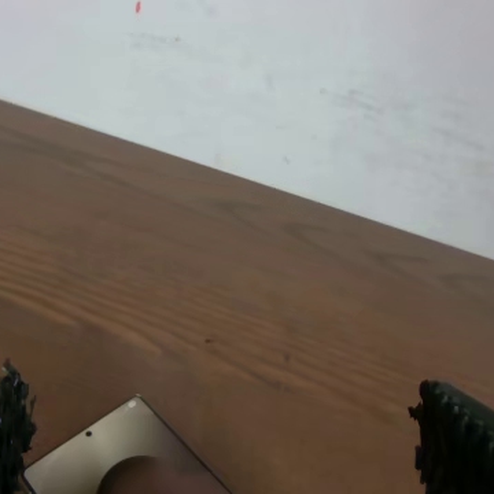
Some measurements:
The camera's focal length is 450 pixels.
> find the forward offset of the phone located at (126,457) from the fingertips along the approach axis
3.8 in.
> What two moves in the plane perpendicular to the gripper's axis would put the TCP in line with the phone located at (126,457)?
Left 2.3 in, down 5.4 in.
